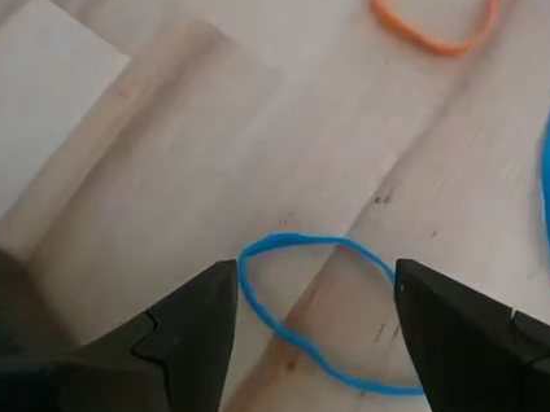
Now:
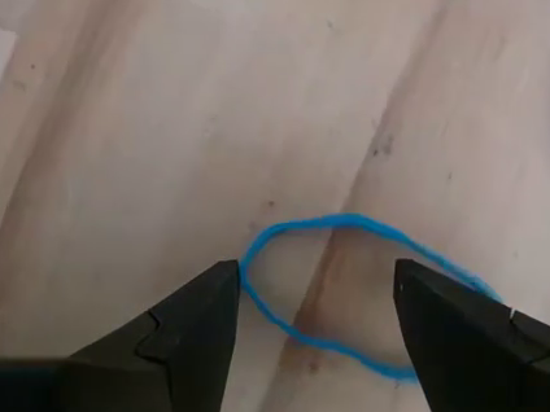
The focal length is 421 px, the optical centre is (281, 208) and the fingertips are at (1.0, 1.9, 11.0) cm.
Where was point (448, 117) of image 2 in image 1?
[440, 185]
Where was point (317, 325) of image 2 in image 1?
[303, 328]
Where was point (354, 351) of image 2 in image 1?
[328, 358]
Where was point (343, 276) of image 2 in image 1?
[332, 290]
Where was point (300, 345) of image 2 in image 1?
[284, 343]
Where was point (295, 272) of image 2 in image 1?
[292, 279]
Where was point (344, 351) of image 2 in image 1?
[319, 356]
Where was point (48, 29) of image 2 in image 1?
[154, 58]
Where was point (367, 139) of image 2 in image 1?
[372, 188]
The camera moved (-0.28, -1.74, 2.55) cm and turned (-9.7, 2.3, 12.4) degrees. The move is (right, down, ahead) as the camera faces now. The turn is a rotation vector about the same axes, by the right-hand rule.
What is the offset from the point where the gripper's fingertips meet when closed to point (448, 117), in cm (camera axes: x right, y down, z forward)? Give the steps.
Match in image 1: (440, 185)
Lens distortion: small
With the camera's turn undone = (440, 185) rotated by (9.7, -2.3, -12.4) degrees = (409, 81)
Parallax in x = 409 − 448 = -39 px
Pixels from centre = 409 − 281 = 128 px
Depth = (focal length × move right − pixels from centre × move ahead) / parallax = (421 × (-0.28) − 128 × 2.55) / (-39) = (-117.88 − 326.4) / (-39) = -444.28 / (-39) = 11.4 cm
Right of the camera = (x − centre x) × depth / focal length = (448 − 281) × 11.4 / 421 = 4.5 cm
Down from the camera = (y − centre y) × depth / focal length = (117 − 208) × 11.4 / 421 = -2.5 cm
From the fingertips = (right, down, depth) − fingertips = (4.5, -2.5, 11.4) − (1.0, 1.9, 11.0) = (3.5, -4.4, 0.4) cm
Between the fingers? no
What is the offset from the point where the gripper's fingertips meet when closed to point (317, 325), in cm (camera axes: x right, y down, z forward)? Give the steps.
Match in image 1: (303, 328)
Lens distortion: small
With the camera's turn undone = (303, 328) rotated by (9.7, -2.3, -12.4) degrees = (303, 249)
Parallax in y = 249 − 325 = -76 px
Pixels from centre = 249 − 208 = 41 px
Depth = (focal length × move down − pixels from centre × move ahead) / parallax = (421 × (-1.74) − 41 × 2.55) / (-76) = (-732.54 − 104.55) / (-76) = -837.09 / (-76) = 11.0 cm
Right of the camera = (x − centre x) × depth / focal length = (317 − 281) × 11.0 / 421 = 0.9 cm
Down from the camera = (y − centre y) × depth / focal length = (325 − 208) × 11.0 / 421 = 3.1 cm
From the fingertips = (right, down, depth) − fingertips = (0.9, 3.1, 11.0) − (1.0, 1.9, 11.0) = (-0.1, 1.2, 0.0) cm
Between the fingers? maybe
